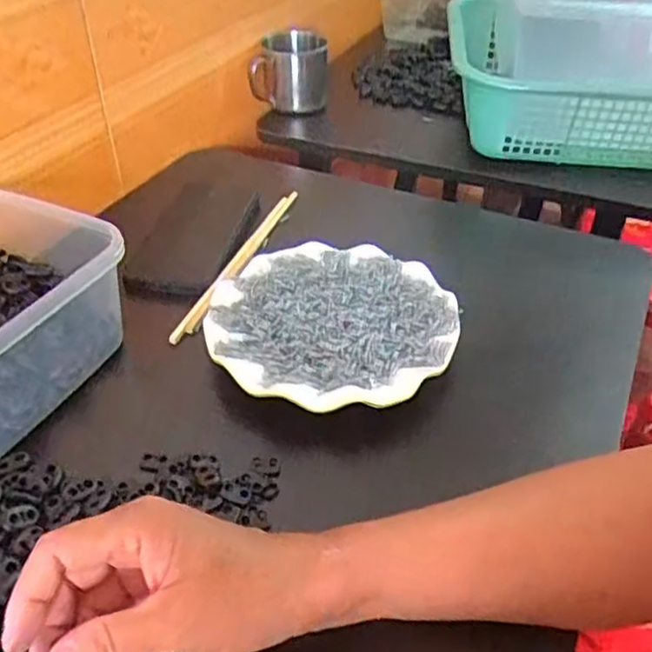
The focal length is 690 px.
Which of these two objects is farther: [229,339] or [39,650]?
[229,339]

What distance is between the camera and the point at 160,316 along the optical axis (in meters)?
0.572

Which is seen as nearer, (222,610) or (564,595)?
(222,610)

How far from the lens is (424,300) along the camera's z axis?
0.531m

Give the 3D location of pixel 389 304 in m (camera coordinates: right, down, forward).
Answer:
(0.049, -0.016, 0.533)

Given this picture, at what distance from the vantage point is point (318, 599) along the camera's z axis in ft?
0.985

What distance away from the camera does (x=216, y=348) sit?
49.3cm

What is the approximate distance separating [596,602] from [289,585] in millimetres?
152

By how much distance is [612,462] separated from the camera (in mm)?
359

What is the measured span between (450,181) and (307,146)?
184mm

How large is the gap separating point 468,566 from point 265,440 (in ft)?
0.592

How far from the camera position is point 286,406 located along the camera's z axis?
1.483 ft

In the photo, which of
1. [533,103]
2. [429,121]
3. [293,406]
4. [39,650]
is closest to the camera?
[39,650]

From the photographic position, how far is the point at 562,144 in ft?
2.407

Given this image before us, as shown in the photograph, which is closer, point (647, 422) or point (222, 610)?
point (222, 610)

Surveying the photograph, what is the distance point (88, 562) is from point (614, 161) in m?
0.678

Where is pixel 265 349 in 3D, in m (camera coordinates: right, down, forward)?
(-0.043, 0.017, 0.497)

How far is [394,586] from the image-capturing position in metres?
0.313

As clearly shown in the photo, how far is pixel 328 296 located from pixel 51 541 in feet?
0.988

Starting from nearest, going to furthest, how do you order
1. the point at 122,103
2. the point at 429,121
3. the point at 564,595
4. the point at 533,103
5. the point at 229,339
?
the point at 564,595 < the point at 229,339 < the point at 533,103 < the point at 122,103 < the point at 429,121

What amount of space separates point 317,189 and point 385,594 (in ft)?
1.680

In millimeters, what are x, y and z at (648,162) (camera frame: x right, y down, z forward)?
(347, -176, 744)

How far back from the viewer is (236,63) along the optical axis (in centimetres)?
82.8
